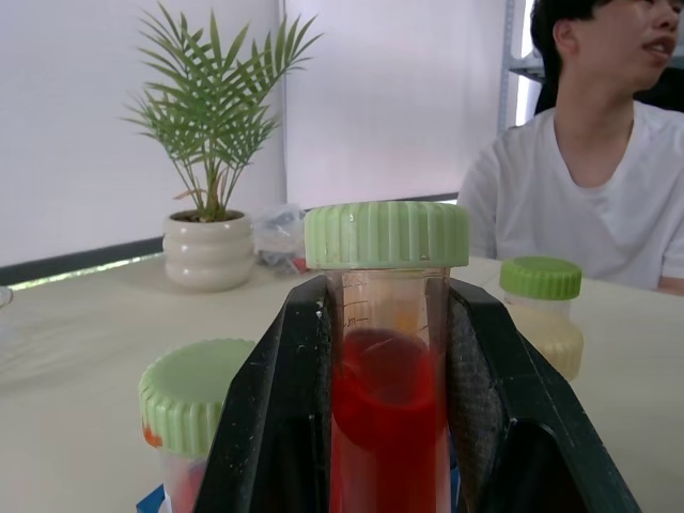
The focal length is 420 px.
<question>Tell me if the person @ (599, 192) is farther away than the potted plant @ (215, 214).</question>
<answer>Yes</answer>
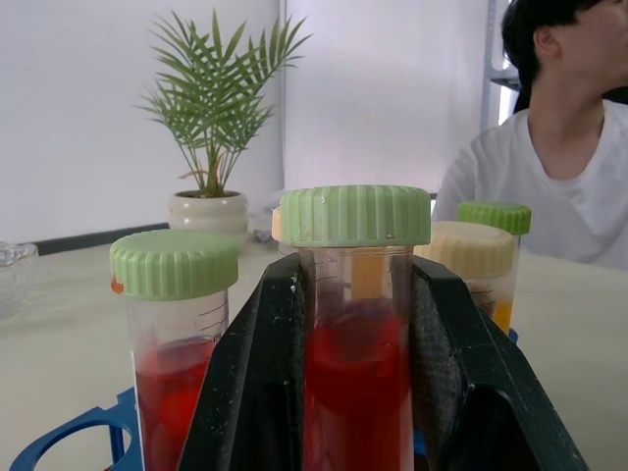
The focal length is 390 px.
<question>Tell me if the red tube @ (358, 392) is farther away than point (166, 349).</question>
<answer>No</answer>
